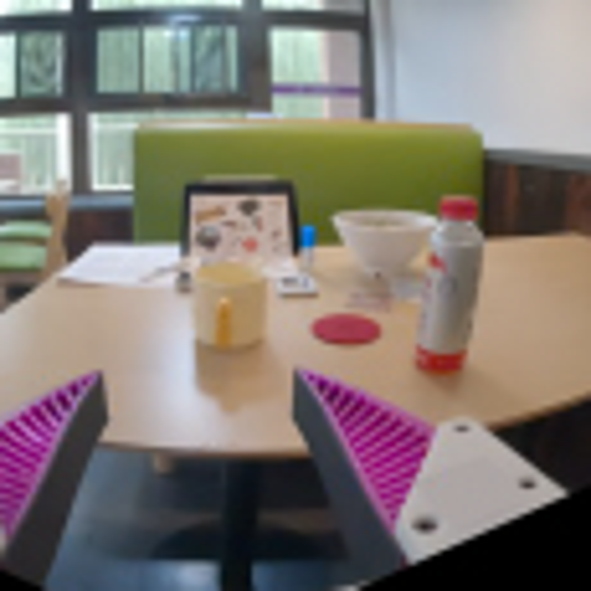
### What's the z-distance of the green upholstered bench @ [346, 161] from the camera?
About 1531 millimetres.

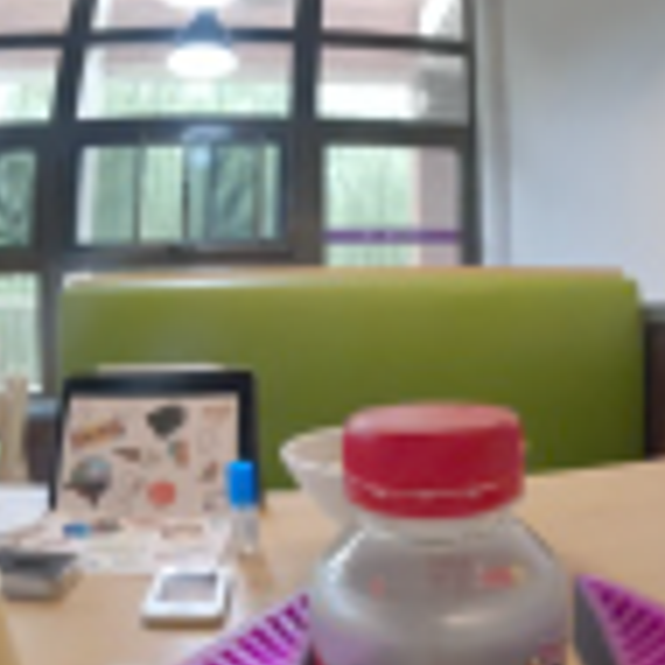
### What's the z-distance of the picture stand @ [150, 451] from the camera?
About 662 millimetres.

